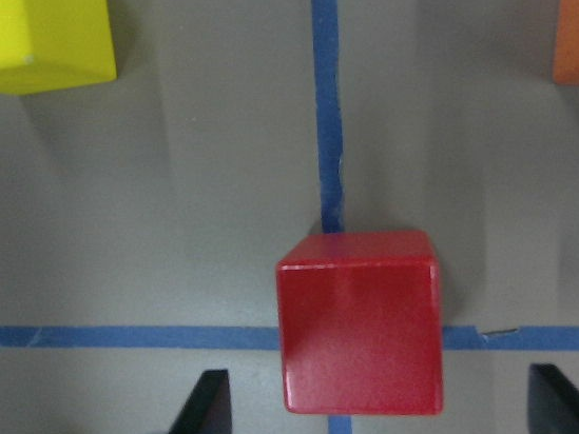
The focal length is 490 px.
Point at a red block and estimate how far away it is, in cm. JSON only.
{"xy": [360, 311], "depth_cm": 14.9}
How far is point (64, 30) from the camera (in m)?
0.17
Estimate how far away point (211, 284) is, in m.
0.21
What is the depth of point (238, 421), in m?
0.21
